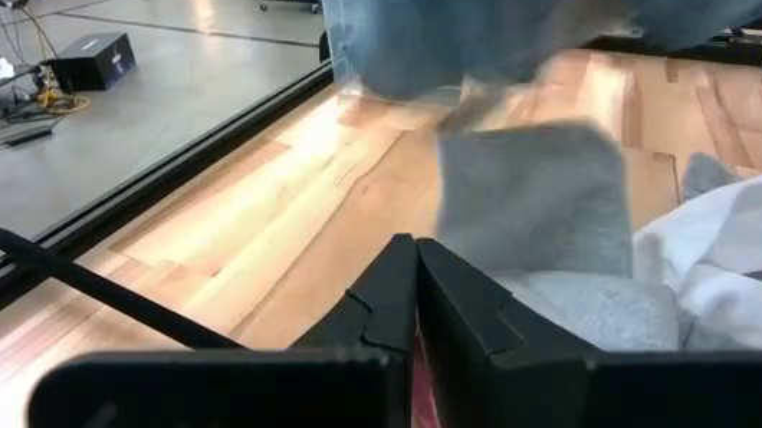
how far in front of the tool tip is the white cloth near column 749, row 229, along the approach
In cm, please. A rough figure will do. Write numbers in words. Fifteen centimetres
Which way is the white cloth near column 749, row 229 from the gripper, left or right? Right
